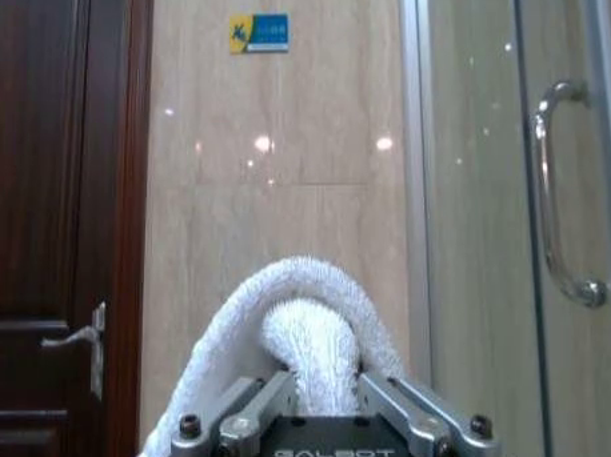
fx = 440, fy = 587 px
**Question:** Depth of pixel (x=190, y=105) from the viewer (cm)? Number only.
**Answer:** 86.4

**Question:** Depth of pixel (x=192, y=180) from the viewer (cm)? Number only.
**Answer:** 84.5

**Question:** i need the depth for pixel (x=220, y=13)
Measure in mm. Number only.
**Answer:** 891

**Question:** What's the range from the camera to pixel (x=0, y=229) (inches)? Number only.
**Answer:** 36.3

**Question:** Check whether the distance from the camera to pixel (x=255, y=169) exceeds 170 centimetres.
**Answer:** no

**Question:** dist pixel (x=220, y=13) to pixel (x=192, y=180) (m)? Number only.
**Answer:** 0.270

